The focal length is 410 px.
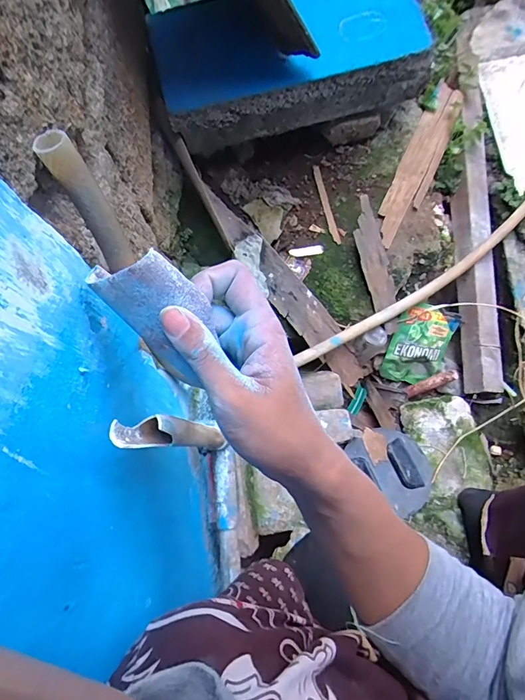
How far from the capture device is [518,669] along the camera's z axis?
0.843ft

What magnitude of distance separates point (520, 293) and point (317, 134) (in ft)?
1.448

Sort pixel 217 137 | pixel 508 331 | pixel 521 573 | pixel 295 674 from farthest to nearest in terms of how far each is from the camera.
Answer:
pixel 508 331, pixel 217 137, pixel 521 573, pixel 295 674

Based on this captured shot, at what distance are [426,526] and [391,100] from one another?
668mm

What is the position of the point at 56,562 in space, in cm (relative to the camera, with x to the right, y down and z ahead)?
(-9.7, 10.1, 19.5)

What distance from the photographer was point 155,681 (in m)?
0.146

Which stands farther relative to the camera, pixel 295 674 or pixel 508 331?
pixel 508 331

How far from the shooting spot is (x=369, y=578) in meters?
0.266

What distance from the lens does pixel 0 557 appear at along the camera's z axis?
15.4 centimetres

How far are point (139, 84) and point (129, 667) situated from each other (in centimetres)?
62.1

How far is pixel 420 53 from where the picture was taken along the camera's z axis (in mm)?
591

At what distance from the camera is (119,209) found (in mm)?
412

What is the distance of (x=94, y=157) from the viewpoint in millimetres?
375

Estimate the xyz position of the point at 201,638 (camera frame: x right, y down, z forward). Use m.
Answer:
(-0.031, 0.146, 0.208)

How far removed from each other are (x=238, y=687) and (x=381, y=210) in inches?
25.84

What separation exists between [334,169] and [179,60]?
0.330 meters

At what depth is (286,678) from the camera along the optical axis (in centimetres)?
18.9

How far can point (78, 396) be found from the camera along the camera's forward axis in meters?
0.226

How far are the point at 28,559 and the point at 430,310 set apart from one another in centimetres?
66.1

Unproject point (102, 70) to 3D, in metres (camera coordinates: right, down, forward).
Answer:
(-0.163, -0.283, 0.418)

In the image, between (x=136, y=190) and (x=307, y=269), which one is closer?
(x=136, y=190)

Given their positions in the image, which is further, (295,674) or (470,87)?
(470,87)

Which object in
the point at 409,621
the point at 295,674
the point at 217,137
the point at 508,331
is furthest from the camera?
the point at 508,331
